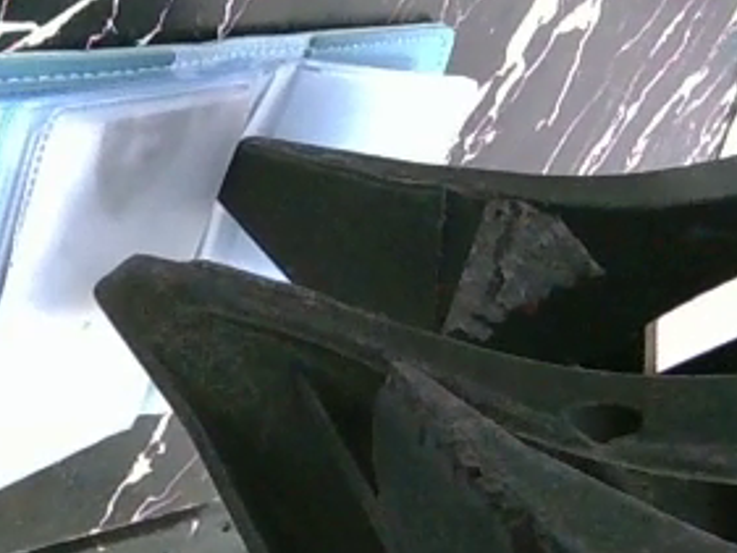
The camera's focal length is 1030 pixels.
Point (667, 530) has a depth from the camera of 0.085 m.
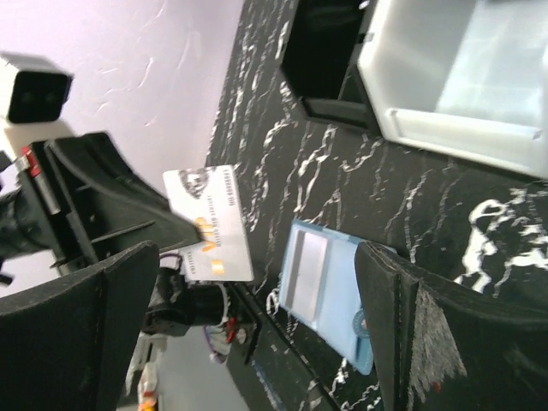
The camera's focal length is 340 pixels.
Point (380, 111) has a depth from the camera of 0.238 m.
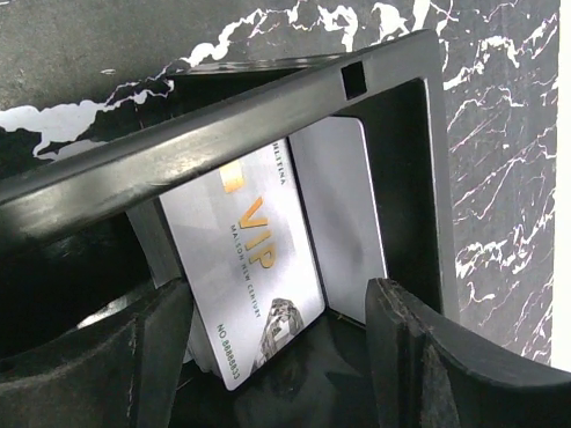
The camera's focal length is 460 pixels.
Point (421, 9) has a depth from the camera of 0.231 m.
